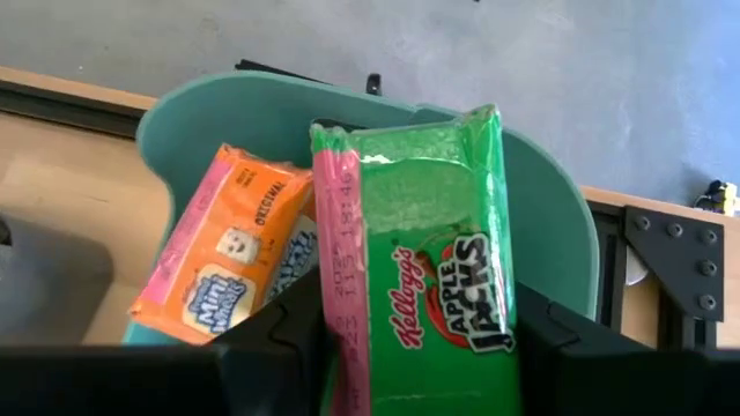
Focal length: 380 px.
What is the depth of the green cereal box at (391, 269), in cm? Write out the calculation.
True size ≈ 3.5 cm
Opposite edges: (323, 275), (511, 259)
Size in pixels = √((511 − 323)² + (275 − 259)²) = 189 px
Depth = focal length × true size ÷ size in pixels = 380 × 3.5 ÷ 189 = 7.0 cm
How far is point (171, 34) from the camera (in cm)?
123.3
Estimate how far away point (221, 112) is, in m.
0.16
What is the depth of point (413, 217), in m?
0.07
